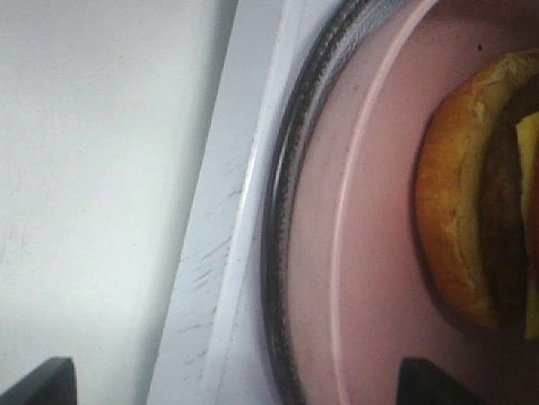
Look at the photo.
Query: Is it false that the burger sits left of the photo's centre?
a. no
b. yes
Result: b.
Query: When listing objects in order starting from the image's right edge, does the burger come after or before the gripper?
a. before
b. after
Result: a.
